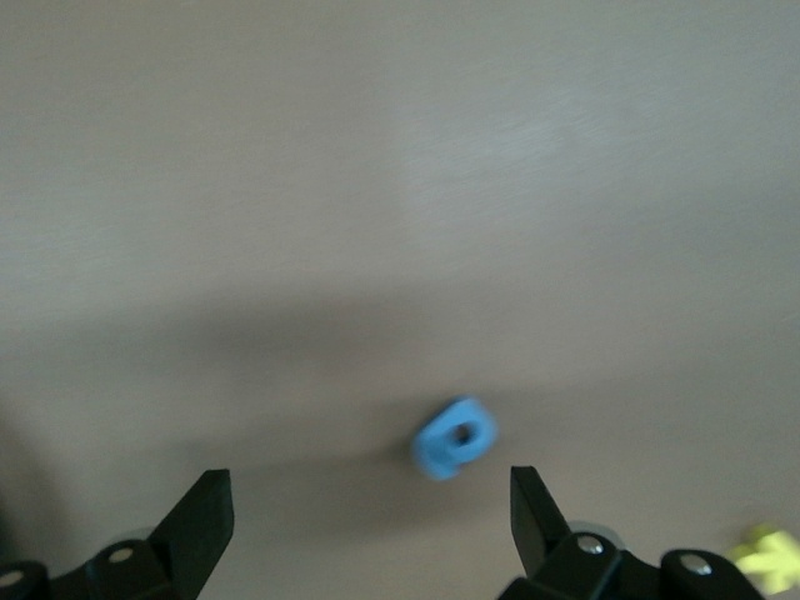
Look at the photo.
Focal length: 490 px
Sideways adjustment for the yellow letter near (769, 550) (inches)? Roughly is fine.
right 7in

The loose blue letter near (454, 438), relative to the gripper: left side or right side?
right

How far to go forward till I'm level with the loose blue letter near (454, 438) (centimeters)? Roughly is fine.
4cm

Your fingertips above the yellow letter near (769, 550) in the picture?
yes

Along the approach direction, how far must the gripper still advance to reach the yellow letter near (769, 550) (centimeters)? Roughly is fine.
4cm

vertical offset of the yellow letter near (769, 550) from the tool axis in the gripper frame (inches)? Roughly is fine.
down 2in

